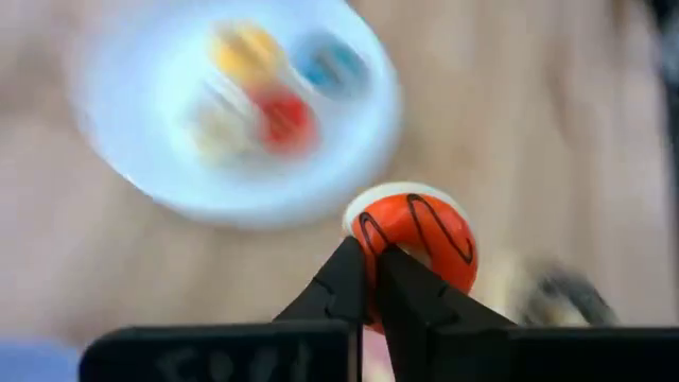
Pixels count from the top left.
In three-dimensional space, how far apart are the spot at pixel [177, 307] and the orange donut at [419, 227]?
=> 16.1cm
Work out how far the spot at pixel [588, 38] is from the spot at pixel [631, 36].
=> 6.2cm
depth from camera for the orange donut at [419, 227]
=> 10.0cm
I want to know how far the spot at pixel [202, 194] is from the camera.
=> 20.8cm
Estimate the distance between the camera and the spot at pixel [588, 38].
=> 35.2cm
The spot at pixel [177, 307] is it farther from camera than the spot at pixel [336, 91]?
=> Nope
